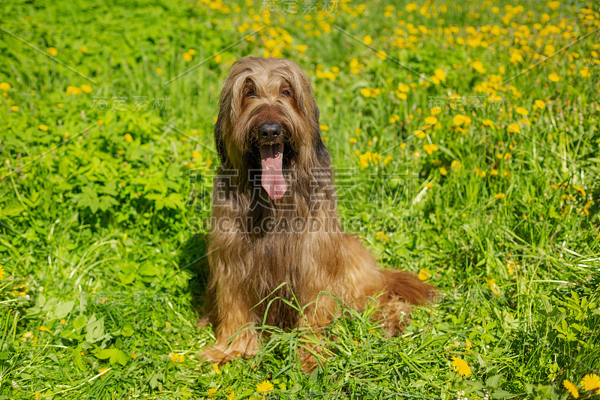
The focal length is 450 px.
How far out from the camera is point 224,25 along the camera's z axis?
251 inches

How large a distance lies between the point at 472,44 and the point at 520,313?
3381 mm

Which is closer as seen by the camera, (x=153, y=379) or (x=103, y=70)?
(x=153, y=379)

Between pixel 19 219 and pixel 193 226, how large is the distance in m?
1.40

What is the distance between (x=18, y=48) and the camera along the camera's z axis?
5.63 metres

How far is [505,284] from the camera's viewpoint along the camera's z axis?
3416 millimetres

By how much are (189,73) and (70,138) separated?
1.92 meters

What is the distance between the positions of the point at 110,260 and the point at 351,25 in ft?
15.5

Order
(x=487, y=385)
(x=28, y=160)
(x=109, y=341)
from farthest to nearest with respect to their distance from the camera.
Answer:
(x=28, y=160) > (x=109, y=341) > (x=487, y=385)

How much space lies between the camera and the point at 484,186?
400 centimetres

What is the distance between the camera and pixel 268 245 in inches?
115

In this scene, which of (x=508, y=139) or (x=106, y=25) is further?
(x=106, y=25)

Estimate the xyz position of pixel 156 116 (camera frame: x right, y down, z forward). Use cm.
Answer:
(-147, -85, 457)

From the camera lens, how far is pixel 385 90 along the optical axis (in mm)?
5055

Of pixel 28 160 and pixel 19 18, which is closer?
pixel 28 160

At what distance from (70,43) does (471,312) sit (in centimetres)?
577

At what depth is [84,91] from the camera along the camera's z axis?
5.20m

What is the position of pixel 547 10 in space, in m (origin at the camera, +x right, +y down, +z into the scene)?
(3.44, -2.63, 6.24)

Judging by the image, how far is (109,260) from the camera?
3.81 m

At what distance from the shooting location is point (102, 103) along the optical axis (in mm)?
4820

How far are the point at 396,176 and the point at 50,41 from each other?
4.80 meters

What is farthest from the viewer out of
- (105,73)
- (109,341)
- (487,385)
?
(105,73)

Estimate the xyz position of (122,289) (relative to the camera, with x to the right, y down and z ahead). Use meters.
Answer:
(-1.44, 0.72, 3.63)
